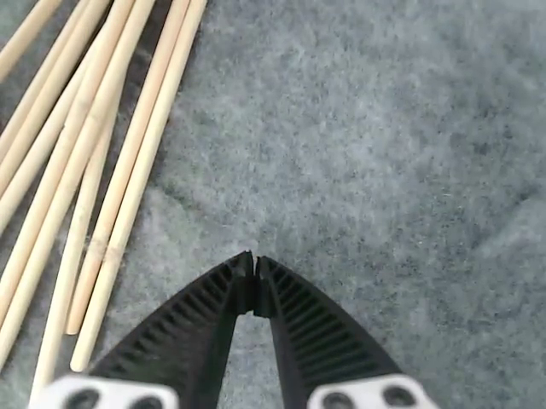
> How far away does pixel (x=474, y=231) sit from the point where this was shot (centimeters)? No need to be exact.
15 cm
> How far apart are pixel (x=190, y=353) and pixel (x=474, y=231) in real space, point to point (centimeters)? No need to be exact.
11 cm
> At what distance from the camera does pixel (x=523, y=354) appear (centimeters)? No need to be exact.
14 cm
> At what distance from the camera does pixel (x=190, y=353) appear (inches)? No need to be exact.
3 in
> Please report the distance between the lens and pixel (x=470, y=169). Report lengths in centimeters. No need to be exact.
15 cm
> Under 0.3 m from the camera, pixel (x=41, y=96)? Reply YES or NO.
YES
